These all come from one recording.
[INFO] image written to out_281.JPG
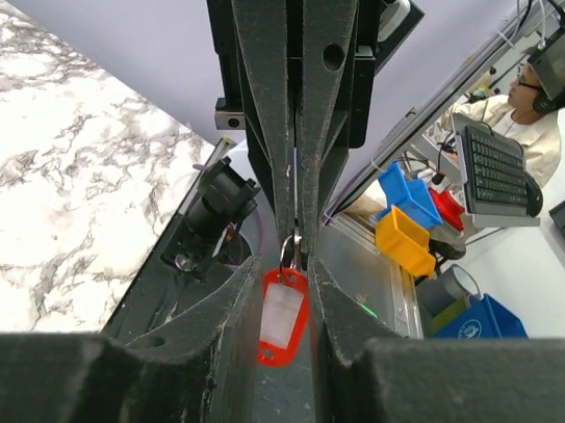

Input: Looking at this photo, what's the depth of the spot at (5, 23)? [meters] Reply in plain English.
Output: About 0.736 metres from the camera.
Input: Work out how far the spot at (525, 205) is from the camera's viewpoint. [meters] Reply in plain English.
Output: I'd estimate 0.838 metres.
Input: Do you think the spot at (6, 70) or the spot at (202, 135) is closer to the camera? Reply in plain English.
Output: The spot at (6, 70) is closer.
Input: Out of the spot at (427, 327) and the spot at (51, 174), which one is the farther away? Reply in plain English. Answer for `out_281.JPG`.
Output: The more distant is the spot at (427, 327).
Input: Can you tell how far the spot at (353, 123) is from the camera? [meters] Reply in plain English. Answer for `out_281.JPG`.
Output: Approximately 0.202 metres.
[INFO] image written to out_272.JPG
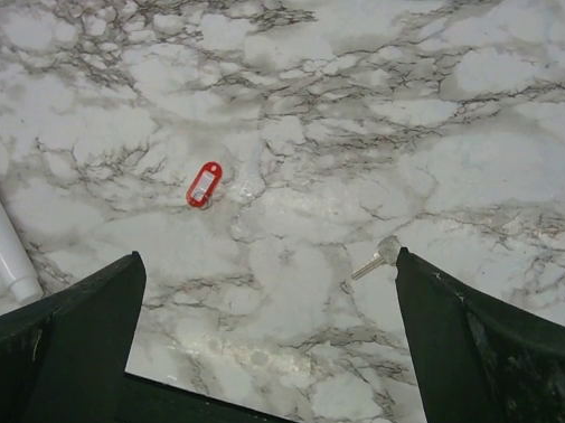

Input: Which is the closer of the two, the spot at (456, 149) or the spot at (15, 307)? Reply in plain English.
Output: The spot at (456, 149) is the nearer one.
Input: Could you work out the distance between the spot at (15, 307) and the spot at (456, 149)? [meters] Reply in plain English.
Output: About 0.480 metres apart.
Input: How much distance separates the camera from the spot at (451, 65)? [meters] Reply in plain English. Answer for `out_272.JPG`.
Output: Estimated at 0.395 metres.
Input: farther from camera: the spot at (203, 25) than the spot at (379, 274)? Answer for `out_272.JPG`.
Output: Yes.
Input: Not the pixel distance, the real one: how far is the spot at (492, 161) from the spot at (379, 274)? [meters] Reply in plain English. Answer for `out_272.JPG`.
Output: Roughly 0.138 metres.
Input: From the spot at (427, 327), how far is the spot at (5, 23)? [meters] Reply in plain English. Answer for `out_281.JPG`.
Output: The distance is about 2.596 metres.
